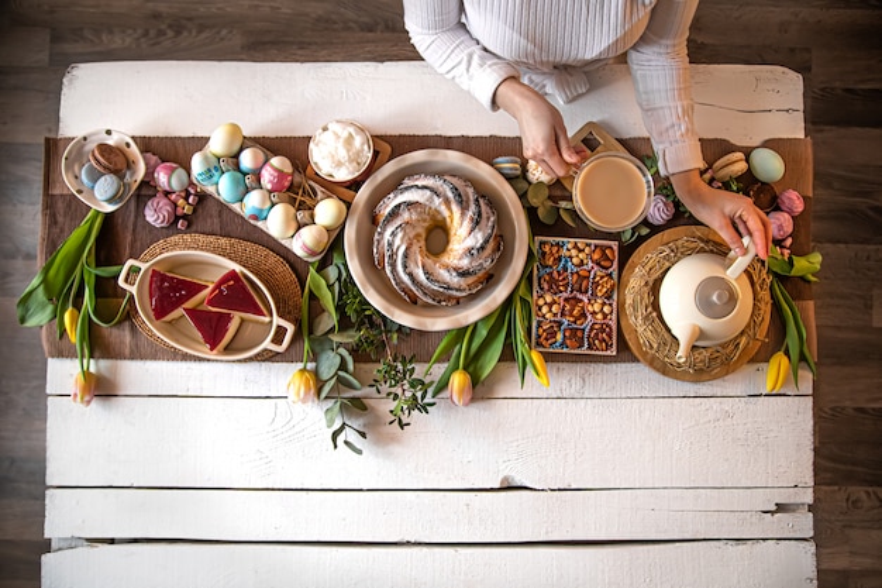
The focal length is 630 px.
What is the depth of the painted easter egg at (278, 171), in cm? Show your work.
Opposite edges: (276, 155), (276, 192)
Real size ≈ 6.7 cm
Size in the image = 192 - 155 = 37 px
Distance from the camera = focal length * real size / size in the image = 630 * 6.7 / 37 = 114.1 cm
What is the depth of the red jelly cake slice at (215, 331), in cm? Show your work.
Opposite edges: (186, 318), (240, 318)
Real size ≈ 9.8 cm
Size in the image = 240 - 186 = 54 px
Distance from the camera = focal length * real size / size in the image = 630 * 9.8 / 54 = 114.3 cm
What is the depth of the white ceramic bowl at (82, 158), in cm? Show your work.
Opposite edges: (61, 170), (145, 170)
Real size ≈ 16.2 cm
Size in the image = 145 - 61 = 84 px
Distance from the camera = focal length * real size / size in the image = 630 * 16.2 / 84 = 121.5 cm
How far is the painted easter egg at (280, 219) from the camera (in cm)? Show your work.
Opposite edges: (282, 202), (282, 240)
Real size ≈ 6.9 cm
Size in the image = 240 - 202 = 38 px
Distance from the camera = focal length * real size / size in the image = 630 * 6.9 / 38 = 114.4 cm
